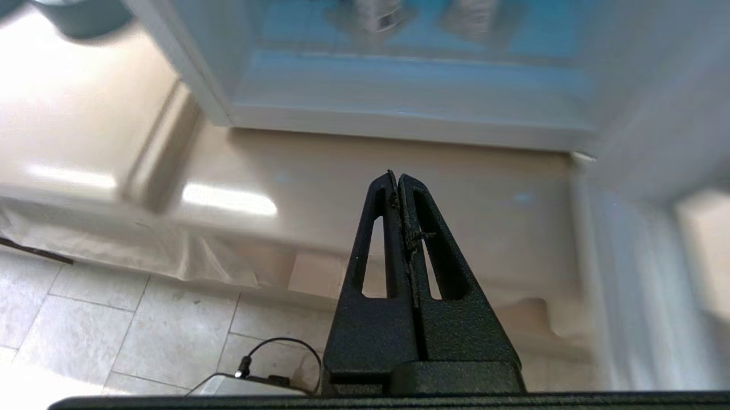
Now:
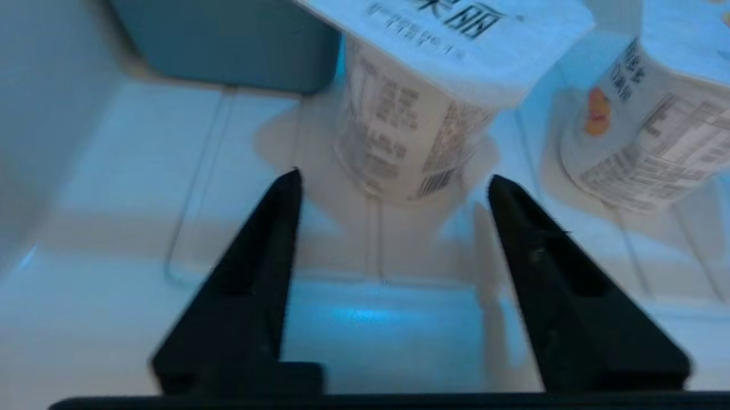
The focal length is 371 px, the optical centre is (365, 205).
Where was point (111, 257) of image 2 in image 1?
[280, 47]
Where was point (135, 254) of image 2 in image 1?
[287, 46]
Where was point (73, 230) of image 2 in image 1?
[268, 40]
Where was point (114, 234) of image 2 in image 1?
[280, 40]
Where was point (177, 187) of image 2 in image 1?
[298, 26]
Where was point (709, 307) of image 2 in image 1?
[491, 59]
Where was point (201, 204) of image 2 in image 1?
[306, 31]
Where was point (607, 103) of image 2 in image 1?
out of view
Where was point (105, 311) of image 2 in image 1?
[281, 60]
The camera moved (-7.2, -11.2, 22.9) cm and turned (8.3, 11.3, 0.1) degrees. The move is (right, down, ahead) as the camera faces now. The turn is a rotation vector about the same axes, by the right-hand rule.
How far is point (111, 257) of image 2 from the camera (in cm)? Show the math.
Same point in image 1: (280, 47)
Lens distortion: small
Without the rotation = (280, 47) rotated by (-8.3, -11.3, -0.1) degrees = (205, 99)
Disparity in y = 99 - 257 = -158 px
Pixels from centre = 99 - 205 = -106 px
Depth = (focal length * move down - pixels from centre * move ahead) / disparity = (371 * (-11.2) - (-106) * 22.9) / (-158) = (-4155.2 - (-2427.4)) / (-158) = -1727.8 / (-158) = 10.9 cm
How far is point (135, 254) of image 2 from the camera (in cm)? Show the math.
Same point in image 1: (287, 46)
Lens distortion: small
Without the rotation = (287, 46) rotated by (-8.3, -11.3, -0.1) degrees = (212, 99)
Disparity in y = 99 - 254 = -155 px
Pixels from centre = 99 - 205 = -106 px
Depth = (focal length * move down - pixels from centre * move ahead) / disparity = (371 * (-11.2) - (-106) * 22.9) / (-155) = (-4155.2 - (-2427.4)) / (-155) = -1727.8 / (-155) = 11.1 cm
